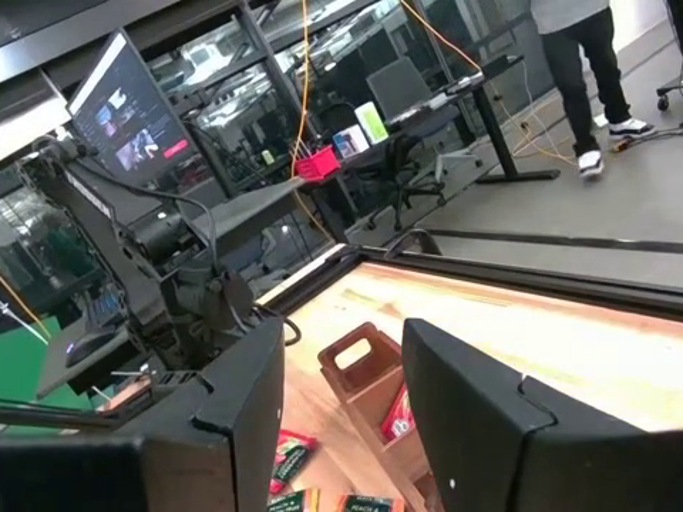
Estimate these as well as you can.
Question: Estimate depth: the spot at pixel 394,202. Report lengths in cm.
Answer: 374.7

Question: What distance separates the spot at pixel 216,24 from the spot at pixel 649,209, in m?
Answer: 3.014

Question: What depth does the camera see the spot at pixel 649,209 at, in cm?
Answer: 220.6

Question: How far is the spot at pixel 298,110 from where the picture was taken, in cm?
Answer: 354.1

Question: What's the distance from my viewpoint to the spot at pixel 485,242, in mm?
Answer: 2719

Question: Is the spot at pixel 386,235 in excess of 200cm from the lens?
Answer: Yes.

